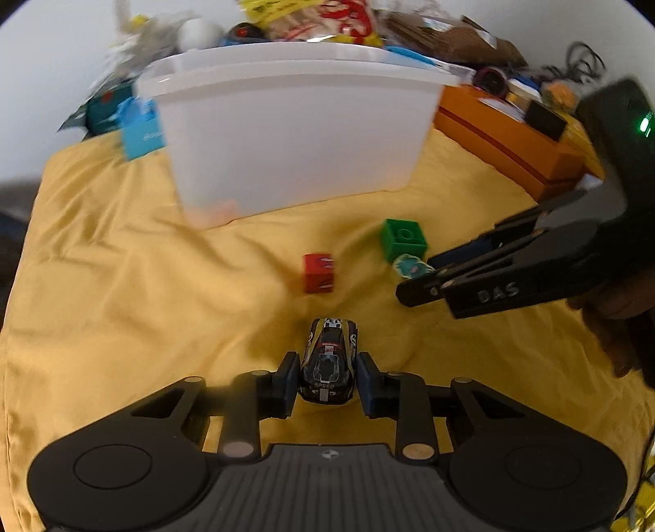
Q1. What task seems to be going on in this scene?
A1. Picking up small toys with grippers

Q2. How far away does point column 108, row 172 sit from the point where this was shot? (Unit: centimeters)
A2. 29.5 centimetres

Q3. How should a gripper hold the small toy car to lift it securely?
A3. Gently squeeze both its sides

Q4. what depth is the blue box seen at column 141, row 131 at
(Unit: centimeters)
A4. 30.6 centimetres

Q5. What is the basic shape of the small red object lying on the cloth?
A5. Roughly a cube

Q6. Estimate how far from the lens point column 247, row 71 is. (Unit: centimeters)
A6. 15.3 centimetres

